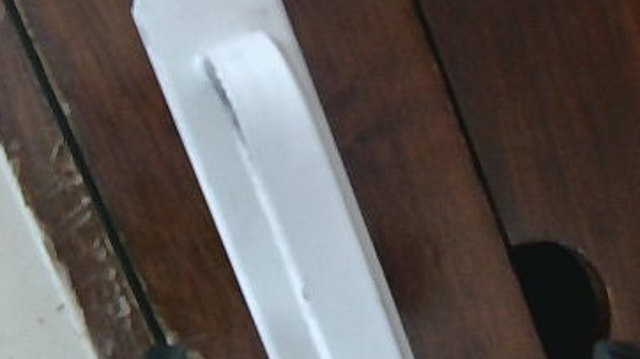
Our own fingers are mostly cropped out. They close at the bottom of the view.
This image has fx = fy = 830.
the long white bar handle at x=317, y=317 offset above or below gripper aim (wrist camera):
Up 12 millimeters
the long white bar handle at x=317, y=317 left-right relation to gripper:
Left
